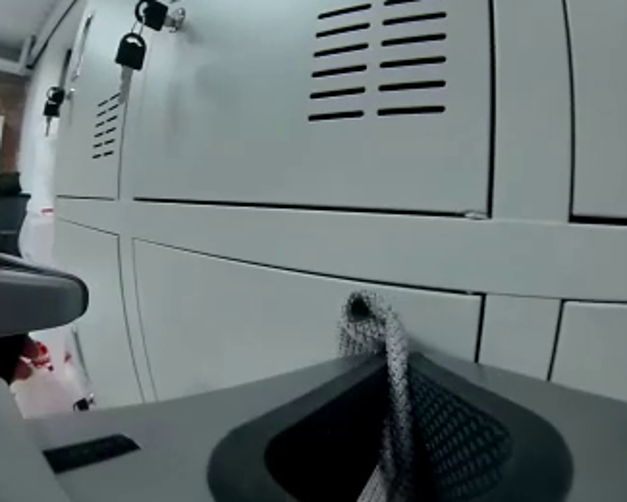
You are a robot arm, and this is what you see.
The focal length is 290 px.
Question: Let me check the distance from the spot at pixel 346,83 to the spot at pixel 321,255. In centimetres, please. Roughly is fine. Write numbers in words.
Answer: Eight centimetres.

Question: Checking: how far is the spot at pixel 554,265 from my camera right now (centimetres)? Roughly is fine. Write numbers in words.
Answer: Nine centimetres.

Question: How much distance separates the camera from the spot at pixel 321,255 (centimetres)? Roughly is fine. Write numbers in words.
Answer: Fourteen centimetres.

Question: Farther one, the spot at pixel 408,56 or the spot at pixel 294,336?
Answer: The spot at pixel 294,336.

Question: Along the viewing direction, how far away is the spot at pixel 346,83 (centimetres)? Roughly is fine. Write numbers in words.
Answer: Twelve centimetres.

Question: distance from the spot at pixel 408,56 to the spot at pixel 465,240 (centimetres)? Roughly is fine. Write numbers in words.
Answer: Nine centimetres.

